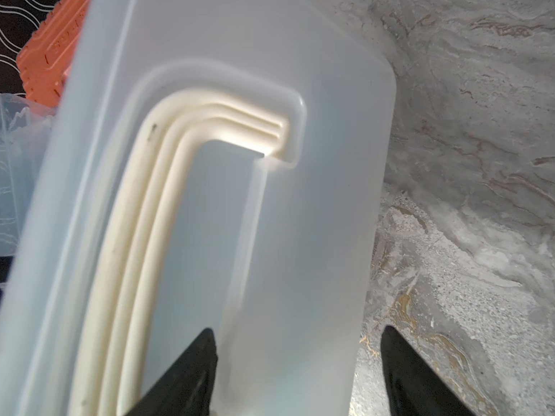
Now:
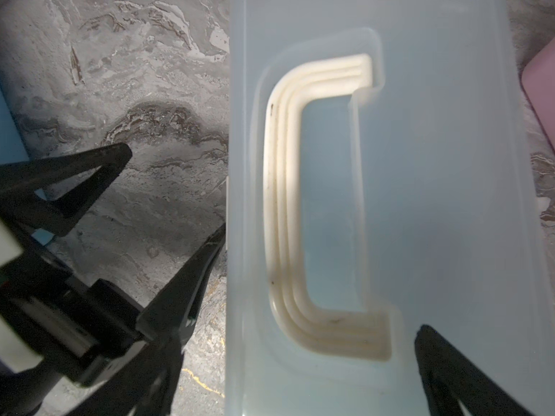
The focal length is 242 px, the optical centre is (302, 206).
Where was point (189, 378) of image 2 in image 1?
out of view
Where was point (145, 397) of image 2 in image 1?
on the gripper
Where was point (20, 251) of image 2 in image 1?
moved
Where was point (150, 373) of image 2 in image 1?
on the gripper
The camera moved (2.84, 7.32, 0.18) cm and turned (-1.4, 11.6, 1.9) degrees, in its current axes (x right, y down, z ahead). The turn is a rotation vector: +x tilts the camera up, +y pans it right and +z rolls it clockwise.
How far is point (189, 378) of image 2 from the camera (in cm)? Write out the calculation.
Same point in image 1: out of view, so can't triangulate
Depth ~ 23.1 cm
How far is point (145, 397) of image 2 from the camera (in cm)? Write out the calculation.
Same point in image 1: it moves with the camera, so can't triangulate
Depth ~ 7.3 cm
